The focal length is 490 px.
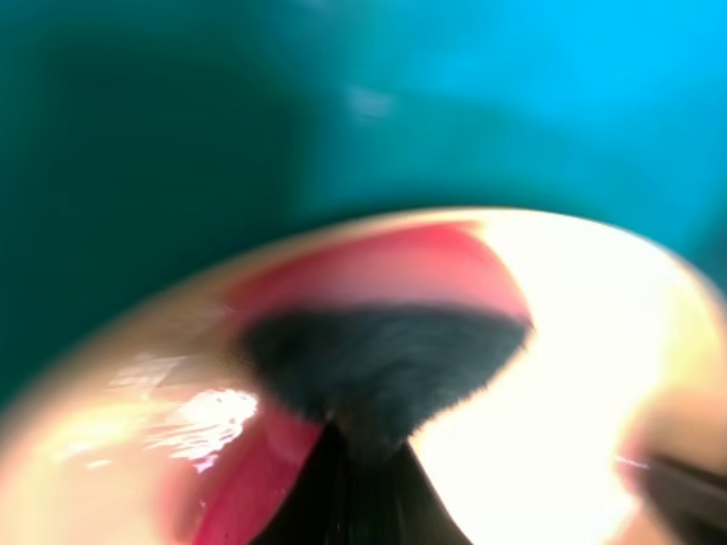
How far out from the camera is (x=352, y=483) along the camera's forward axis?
0.240 feet

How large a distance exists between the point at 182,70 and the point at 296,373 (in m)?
0.06

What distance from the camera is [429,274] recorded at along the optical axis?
10.6 centimetres

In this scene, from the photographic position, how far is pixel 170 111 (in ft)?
0.27

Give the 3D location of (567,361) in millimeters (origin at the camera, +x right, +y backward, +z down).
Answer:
(52, -124, 22)

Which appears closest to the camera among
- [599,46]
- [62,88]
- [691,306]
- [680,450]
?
[62,88]

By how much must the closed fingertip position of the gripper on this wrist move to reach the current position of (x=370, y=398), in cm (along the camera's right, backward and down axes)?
(0.3, -1.3, -0.6)

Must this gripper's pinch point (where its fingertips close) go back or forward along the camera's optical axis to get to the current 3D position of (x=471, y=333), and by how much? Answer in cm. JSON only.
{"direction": "forward", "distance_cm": 1.9}

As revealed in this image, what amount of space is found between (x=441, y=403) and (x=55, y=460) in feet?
0.28

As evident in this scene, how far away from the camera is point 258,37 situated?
0.08 metres

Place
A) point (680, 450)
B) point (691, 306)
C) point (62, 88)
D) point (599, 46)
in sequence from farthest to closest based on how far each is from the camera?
point (680, 450) → point (691, 306) → point (599, 46) → point (62, 88)

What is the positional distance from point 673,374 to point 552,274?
0.193 feet

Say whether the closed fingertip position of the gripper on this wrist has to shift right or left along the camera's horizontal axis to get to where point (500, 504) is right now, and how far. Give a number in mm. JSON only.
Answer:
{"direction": "right", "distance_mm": 39}

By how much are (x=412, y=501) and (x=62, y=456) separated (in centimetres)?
7.8

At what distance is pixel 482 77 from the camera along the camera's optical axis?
0.310 ft

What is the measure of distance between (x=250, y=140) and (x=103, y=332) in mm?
46

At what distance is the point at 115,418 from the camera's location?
0.329ft

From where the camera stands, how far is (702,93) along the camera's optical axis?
11.0 cm

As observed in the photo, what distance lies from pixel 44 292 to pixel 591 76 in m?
0.11

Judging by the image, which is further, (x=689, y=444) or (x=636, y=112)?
(x=689, y=444)

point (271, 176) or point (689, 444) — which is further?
point (689, 444)

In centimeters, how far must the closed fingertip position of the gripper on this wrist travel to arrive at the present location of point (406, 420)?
2.3

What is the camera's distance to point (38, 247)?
0.08 m

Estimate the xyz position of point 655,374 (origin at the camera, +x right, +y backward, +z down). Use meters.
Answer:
(0.082, -0.137, 0.029)

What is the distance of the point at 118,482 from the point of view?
10.6 centimetres

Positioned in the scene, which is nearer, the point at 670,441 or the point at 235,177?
the point at 235,177

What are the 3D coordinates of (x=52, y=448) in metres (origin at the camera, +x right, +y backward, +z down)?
(-0.063, -0.099, 0.036)
